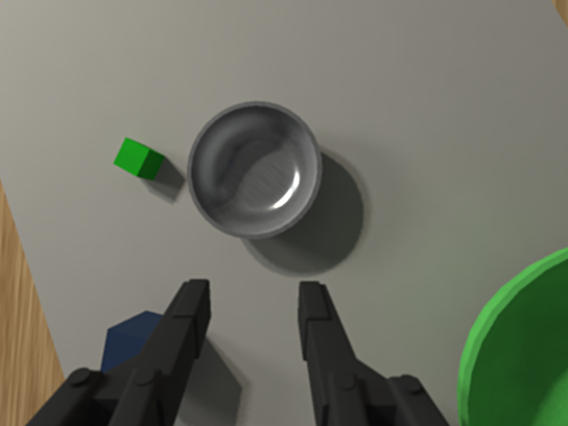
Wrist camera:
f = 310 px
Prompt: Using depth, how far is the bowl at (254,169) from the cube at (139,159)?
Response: 82 mm

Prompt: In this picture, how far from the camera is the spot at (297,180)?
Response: 212 mm

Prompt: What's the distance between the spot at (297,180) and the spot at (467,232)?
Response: 113 mm

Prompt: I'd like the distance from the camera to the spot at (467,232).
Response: 202 mm

